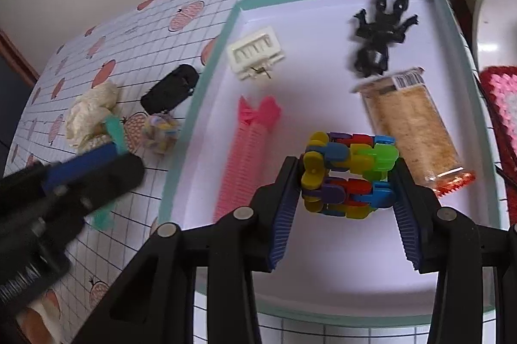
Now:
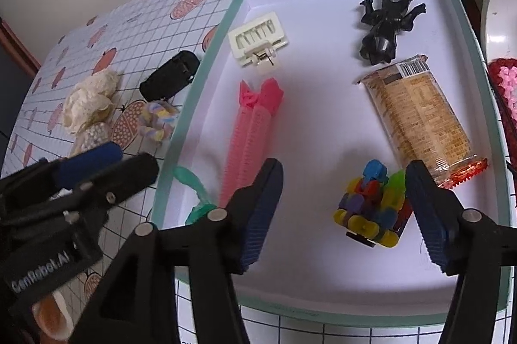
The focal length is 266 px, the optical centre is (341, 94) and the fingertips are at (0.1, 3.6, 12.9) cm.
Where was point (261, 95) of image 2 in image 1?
[259, 113]
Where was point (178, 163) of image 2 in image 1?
[181, 175]
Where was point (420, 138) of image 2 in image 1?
[410, 148]
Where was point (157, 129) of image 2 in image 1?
[159, 141]
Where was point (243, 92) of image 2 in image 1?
[242, 108]
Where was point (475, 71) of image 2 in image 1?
[466, 82]
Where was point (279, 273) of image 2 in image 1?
[280, 277]
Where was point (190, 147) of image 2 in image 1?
[191, 160]
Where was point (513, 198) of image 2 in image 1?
[504, 203]
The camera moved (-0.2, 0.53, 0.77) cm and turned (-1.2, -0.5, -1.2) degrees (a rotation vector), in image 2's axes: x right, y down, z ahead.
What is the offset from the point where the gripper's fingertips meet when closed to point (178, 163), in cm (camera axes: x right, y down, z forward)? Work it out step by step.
In image 1: (181, 175)
Lens distortion: too large to triangulate
Depth by eye ~ 17.7 cm
Right of the camera ~ -12.9 cm
Down from the camera ~ 5.4 cm
From the fingertips = (right, down, depth) - fingertips = (-12.9, 5.4, 17.7) - (0.1, 3.6, 12.9) = (-13.0, 1.8, 4.8) cm
If I closed now, would that point be between the fingertips? no
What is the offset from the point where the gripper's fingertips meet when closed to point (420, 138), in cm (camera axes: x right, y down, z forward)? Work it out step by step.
In image 1: (410, 148)
Lens distortion: small
With the camera's turn undone = (410, 148) rotated by (1.2, 0.5, 1.2) degrees = (411, 144)
Disparity in x = 411 - 420 = -9 px, too small to triangulate
Depth by eye ~ 15.3 cm
Right of the camera ~ 4.8 cm
Down from the camera ~ 2.6 cm
From the fingertips = (right, down, depth) - fingertips = (4.8, 2.6, 15.3) - (0.1, 3.6, 12.9) = (4.7, -1.0, 2.4) cm
If I closed now, would that point be between the fingertips? no
